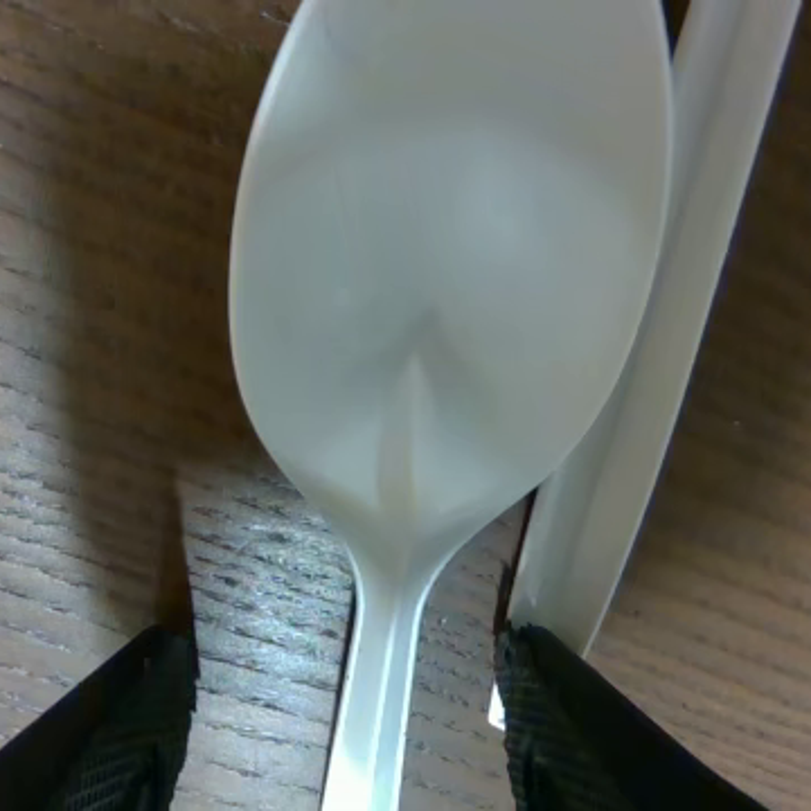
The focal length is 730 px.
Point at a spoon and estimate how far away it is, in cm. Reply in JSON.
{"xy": [458, 165], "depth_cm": 6.7}
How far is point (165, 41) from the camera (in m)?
0.07
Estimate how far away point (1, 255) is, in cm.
7.5
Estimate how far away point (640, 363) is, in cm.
8.2
